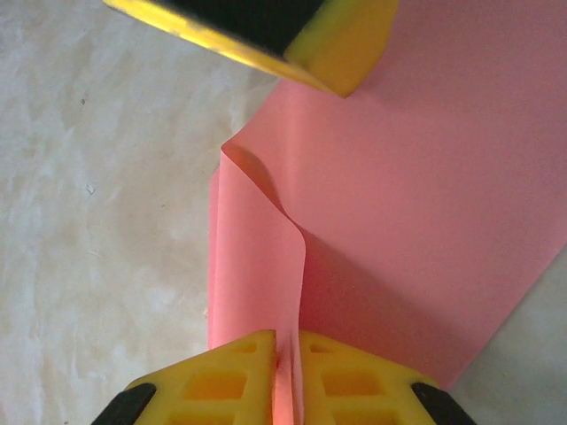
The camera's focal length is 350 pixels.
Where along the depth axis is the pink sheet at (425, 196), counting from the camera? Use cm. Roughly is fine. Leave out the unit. 9
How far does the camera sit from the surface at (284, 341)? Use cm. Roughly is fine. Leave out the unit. 10
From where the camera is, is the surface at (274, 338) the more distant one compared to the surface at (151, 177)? No.
